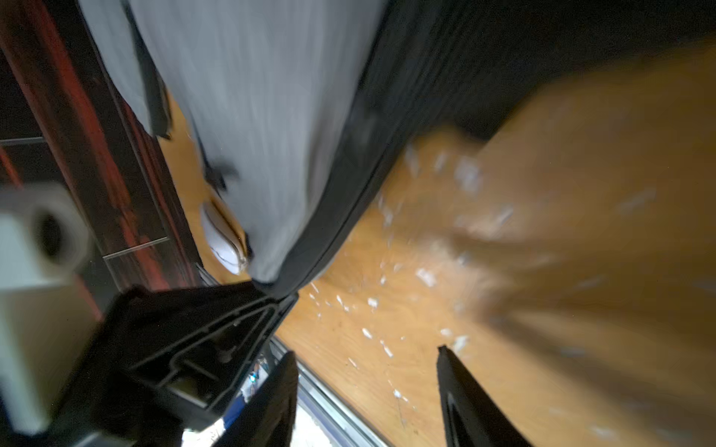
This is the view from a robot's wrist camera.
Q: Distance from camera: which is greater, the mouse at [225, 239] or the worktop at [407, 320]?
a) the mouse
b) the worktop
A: a
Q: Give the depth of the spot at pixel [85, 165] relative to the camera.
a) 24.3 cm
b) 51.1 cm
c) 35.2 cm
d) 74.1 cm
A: b
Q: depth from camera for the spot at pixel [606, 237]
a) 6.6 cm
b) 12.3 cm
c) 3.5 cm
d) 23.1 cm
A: a
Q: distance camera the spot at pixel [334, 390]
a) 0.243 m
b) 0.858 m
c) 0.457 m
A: a
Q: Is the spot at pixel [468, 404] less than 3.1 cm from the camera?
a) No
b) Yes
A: a
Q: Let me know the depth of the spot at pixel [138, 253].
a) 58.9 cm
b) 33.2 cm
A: a
